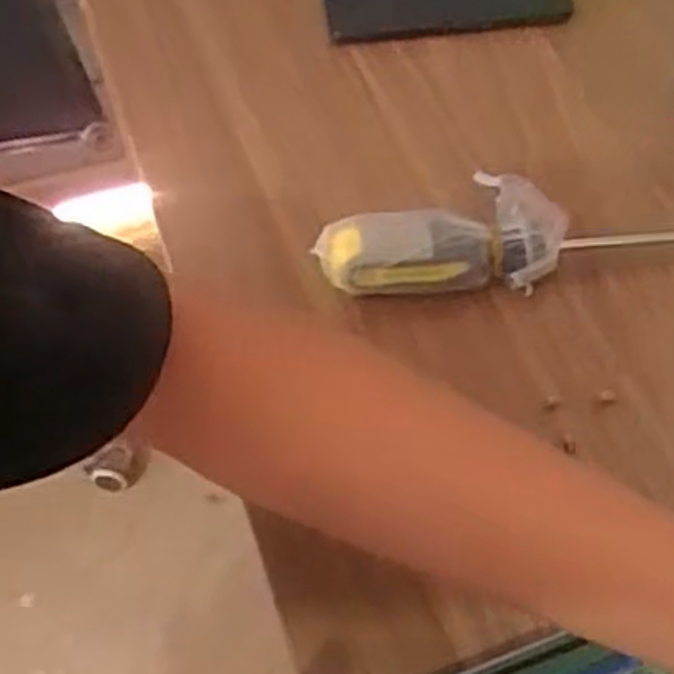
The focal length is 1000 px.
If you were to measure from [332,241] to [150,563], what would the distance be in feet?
2.888

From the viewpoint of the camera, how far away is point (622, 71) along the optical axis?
1.963 ft

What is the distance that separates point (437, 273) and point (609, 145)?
0.154 m

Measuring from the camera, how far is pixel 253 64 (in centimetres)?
64.8

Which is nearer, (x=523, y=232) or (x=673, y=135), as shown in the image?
(x=523, y=232)

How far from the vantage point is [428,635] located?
37.7 cm

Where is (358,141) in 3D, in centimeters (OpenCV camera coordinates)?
(1.3, -10.7, 55.6)

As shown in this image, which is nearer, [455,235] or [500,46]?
[455,235]

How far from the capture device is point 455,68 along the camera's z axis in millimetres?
634

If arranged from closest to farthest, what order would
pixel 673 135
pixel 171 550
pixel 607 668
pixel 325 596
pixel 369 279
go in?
pixel 607 668 → pixel 325 596 → pixel 369 279 → pixel 673 135 → pixel 171 550

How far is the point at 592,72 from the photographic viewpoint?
1.958 ft

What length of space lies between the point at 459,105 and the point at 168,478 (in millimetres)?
820

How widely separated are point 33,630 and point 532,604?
3.408ft

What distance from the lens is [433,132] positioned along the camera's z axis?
587 millimetres

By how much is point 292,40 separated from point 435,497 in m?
0.439

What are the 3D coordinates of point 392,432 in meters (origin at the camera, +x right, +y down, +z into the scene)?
(0.018, 0.030, 0.312)

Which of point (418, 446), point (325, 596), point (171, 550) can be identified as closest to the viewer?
point (418, 446)

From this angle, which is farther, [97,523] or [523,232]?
[97,523]

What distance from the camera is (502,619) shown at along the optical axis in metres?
0.376

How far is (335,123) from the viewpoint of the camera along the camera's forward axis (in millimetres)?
576

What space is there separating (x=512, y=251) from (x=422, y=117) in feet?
0.477

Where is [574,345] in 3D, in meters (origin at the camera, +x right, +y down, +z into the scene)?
(0.113, 0.004, 0.466)

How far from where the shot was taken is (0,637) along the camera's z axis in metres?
1.203
